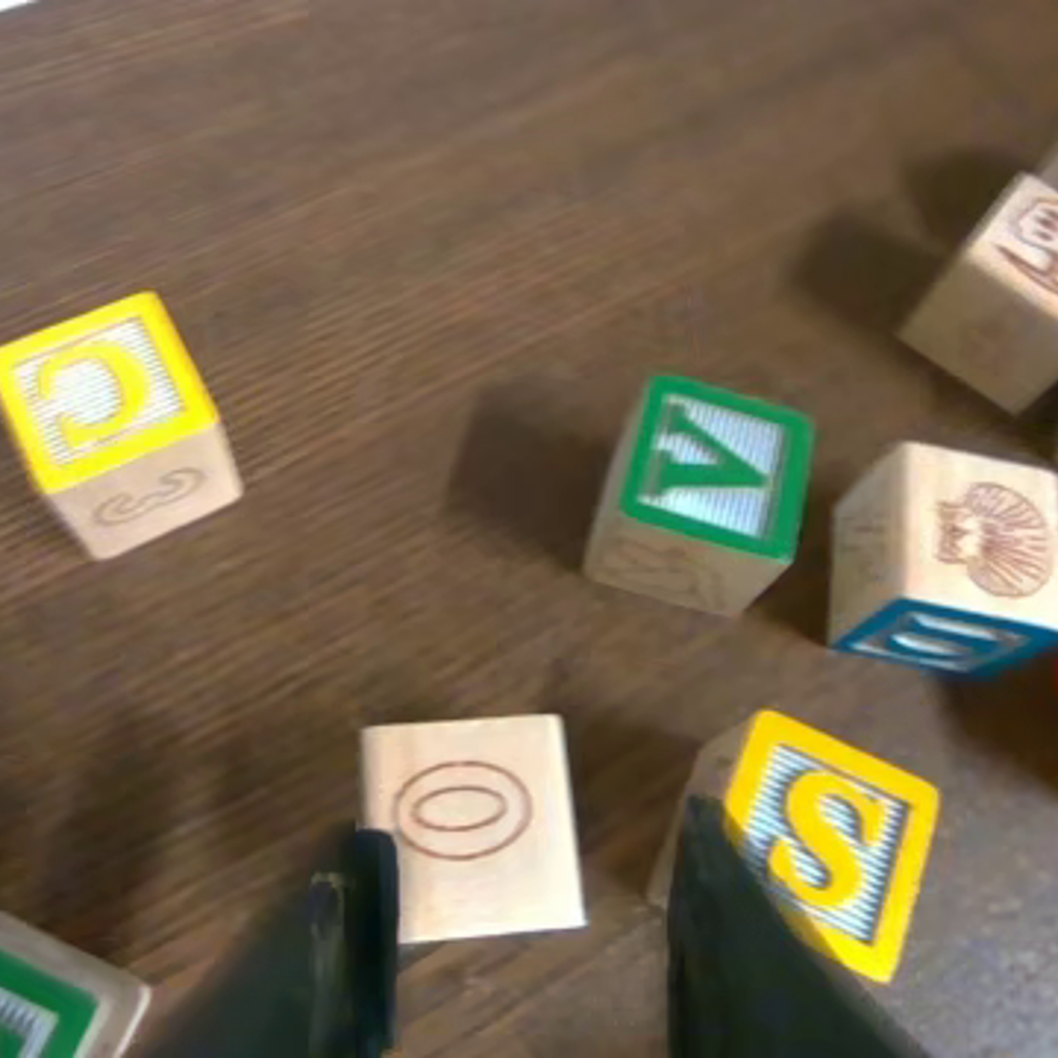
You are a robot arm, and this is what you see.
[request] need width of the yellow cube at (107, 409)
In cm, please. No need to be exact. Number only.
[reply] 3
[request] Verify: width of the green-faced cube at (709, 471) > 1 centimetre? Reply YES or NO.
[reply] YES
[request] What is the depth value of the green-faced cube at (709, 471) in cm? No need to be exact. Number only.
[reply] 16
